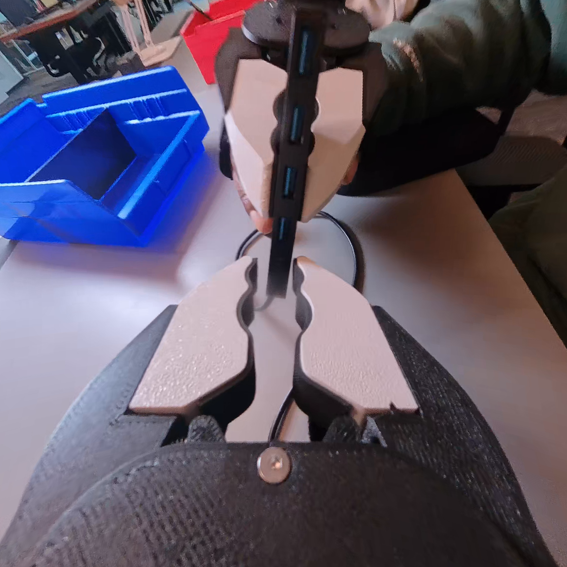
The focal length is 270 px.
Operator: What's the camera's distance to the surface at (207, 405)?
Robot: 6.5 centimetres
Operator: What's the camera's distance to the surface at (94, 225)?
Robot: 28.1 centimetres
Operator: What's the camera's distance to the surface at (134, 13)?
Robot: 337.1 centimetres
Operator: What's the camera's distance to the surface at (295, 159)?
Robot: 10.7 centimetres
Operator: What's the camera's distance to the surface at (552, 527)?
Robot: 13.4 centimetres
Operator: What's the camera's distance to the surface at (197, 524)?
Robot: 4.3 centimetres
